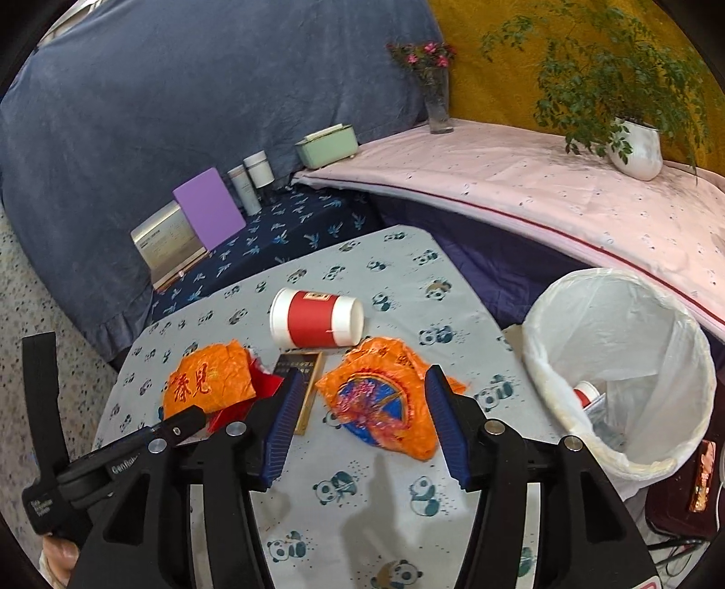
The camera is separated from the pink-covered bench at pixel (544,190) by 38.8 centimetres.
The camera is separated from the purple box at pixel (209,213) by 76.1 centimetres.
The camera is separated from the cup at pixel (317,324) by 27.9 centimetres.
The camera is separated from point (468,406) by 8.9 centimetres.
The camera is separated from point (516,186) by 41.7 centimetres.
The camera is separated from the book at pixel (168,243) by 77.4 centimetres.
